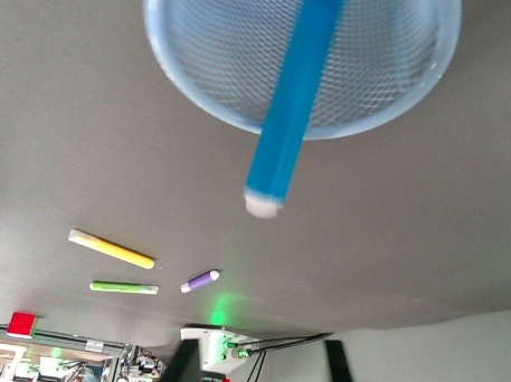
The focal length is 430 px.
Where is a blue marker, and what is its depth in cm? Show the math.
Position in the image: (300, 82)
Opposite edges: (280, 74), (319, 86)
Size in pixels = √((319 − 280)² + (86 − 74)²) = 41 px
Real size ≈ 1.3 cm
Depth = focal length × real size / size in pixels = 430 × 1.3 / 41 = 13.6 cm
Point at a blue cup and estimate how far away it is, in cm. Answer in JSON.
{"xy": [199, 48], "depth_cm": 14.8}
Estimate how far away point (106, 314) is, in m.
1.12
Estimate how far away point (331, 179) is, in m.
0.39
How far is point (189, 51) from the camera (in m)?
0.14
